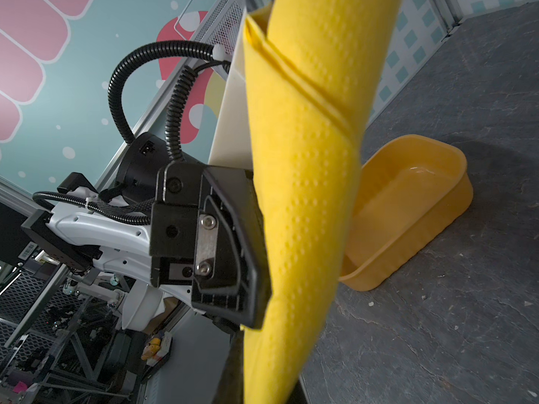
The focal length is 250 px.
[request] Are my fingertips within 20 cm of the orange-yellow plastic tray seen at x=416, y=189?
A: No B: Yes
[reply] A
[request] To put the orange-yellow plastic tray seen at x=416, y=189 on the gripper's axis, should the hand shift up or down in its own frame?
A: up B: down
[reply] B
